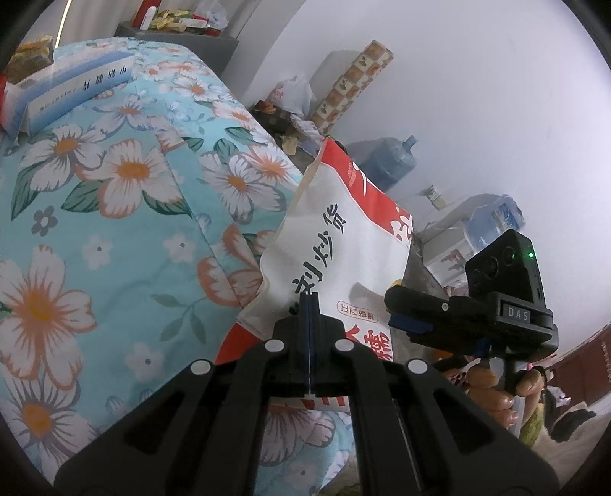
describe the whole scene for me A wide-angle view over a table with a blue floral cloth, with a red and white paper bag with Chinese writing in front of the black gripper and a blue and white box at the left. A hand at the right holds a black device with a small green light. Blue plastic jugs, a patterned roll and plastic bags sit along the white wall behind.
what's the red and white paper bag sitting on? the floral tablecloth
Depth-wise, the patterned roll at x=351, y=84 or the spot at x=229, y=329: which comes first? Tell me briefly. The spot at x=229, y=329, I think.
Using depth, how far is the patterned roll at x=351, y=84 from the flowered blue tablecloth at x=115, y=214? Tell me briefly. 144.7 centimeters
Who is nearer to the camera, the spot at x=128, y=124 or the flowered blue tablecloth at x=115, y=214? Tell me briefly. The flowered blue tablecloth at x=115, y=214 is in front.
